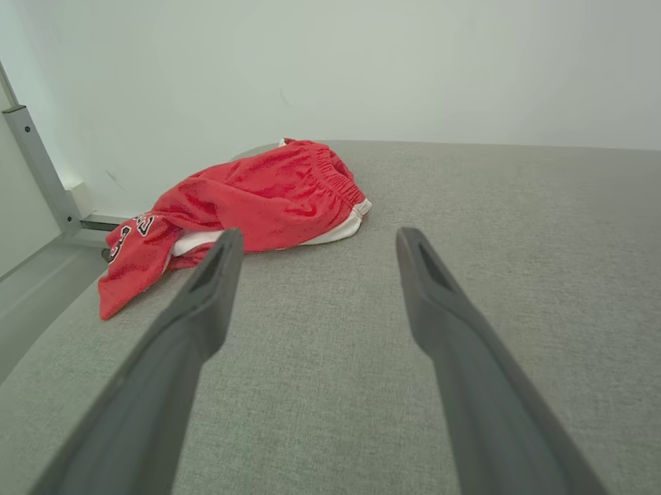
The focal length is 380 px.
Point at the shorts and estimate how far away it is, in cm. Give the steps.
Position in the image: (251, 200)
Edges: (110, 258), (353, 176)
Apparent span = sqrt((353 - 110)**2 + (258 - 176)**2) = 256 px
True span ~ 20.9 cm
Distance = focal length * true span / apparent span = 380 * 20.9 / 256 = 31.0 cm
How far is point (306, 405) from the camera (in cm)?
22.1
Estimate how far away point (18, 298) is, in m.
0.916
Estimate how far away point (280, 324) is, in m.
0.265
